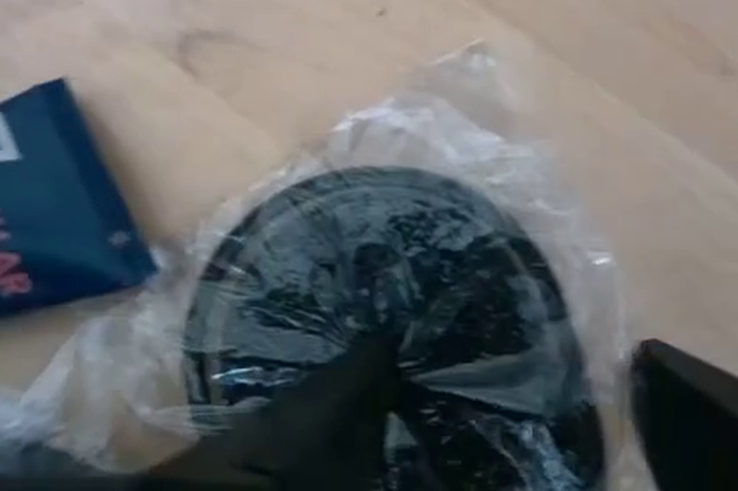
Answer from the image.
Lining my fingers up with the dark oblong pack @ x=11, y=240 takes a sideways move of 85 millimeters to the left.
